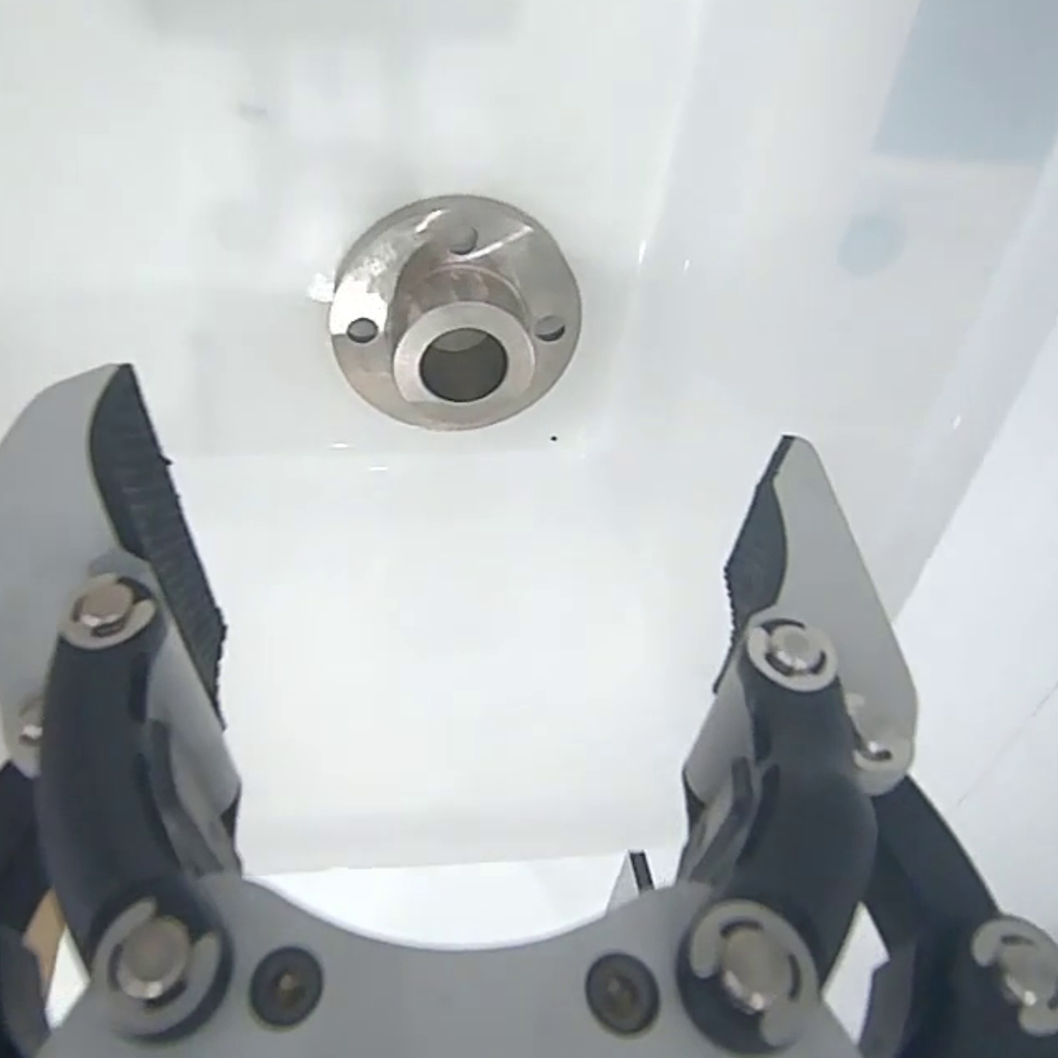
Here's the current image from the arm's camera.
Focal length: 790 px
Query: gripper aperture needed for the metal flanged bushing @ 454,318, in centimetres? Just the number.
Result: 5.4
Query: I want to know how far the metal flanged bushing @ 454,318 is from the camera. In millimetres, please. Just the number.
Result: 155
